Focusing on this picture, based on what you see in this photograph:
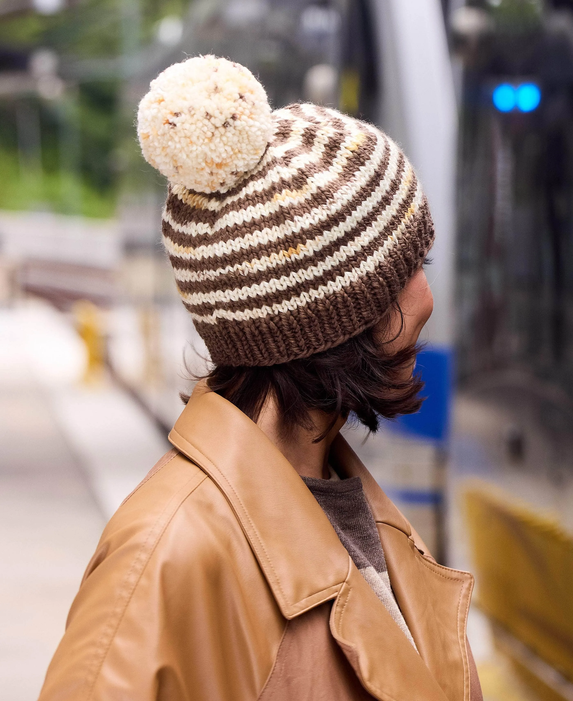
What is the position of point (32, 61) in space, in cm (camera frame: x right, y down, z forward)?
(-371, -420, 1256)

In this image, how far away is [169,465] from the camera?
129 centimetres

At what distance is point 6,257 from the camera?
24.7 metres

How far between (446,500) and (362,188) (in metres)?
2.51

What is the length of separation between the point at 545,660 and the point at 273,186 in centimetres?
228

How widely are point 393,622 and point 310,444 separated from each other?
34 centimetres

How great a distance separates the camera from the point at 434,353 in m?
3.70

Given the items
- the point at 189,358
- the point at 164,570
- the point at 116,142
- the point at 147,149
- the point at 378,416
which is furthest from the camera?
the point at 116,142

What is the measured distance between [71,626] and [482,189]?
99.7 inches

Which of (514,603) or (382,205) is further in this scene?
(514,603)

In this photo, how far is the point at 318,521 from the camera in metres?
1.28

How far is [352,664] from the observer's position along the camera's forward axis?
1185 mm

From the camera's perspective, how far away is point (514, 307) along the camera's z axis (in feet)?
10.2

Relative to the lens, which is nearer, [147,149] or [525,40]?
[147,149]

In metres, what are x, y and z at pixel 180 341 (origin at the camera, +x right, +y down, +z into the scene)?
(-0.85, -0.07, 6.89)

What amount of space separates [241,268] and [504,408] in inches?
81.3

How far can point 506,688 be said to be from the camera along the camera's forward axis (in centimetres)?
312

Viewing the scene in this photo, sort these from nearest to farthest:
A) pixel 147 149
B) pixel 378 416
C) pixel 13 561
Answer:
pixel 147 149 < pixel 378 416 < pixel 13 561

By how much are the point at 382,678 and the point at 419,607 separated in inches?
11.1

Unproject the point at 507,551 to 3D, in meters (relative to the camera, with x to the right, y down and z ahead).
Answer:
(0.80, 0.73, 3.13)

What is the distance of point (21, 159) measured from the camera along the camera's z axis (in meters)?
33.2

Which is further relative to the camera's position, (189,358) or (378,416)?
(189,358)

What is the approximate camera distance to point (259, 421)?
1.42 meters
